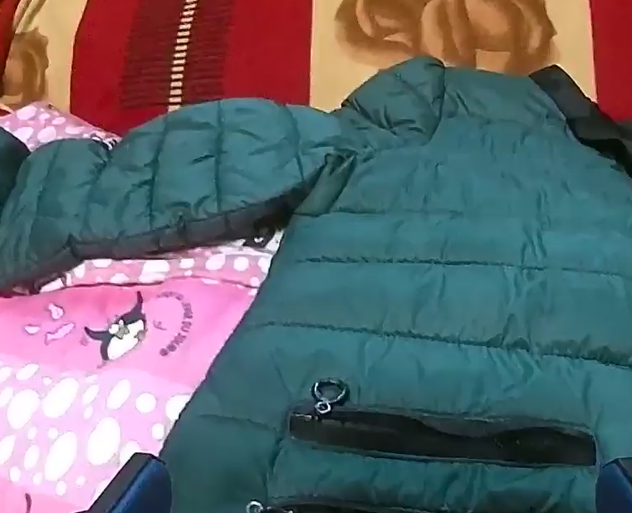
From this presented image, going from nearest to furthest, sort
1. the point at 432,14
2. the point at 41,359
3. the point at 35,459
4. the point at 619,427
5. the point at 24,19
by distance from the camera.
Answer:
the point at 619,427
the point at 35,459
the point at 41,359
the point at 432,14
the point at 24,19

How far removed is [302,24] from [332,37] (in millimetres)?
33

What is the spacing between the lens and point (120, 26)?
1.603ft

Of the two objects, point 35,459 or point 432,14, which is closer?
point 35,459

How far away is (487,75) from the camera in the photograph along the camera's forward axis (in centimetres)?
39.1

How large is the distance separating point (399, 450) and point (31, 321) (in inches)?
9.47

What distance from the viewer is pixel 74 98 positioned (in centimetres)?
49.6

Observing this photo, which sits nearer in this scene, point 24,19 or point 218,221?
point 218,221

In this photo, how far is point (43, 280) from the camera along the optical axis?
0.307m

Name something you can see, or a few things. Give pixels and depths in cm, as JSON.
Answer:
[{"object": "dark green quilted puffer jacket", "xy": [457, 247], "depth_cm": 23.7}]

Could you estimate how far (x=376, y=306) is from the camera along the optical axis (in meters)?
0.218

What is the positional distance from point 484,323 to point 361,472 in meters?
0.082

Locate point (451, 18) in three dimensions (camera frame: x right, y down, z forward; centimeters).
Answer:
(11.5, -22.0, 42.0)

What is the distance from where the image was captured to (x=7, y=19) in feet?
1.609

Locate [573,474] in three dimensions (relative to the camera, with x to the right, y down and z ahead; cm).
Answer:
(8.5, 7.1, 14.3)

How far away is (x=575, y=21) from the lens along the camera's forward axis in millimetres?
397

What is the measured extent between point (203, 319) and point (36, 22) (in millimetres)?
487

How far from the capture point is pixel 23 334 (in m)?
0.272
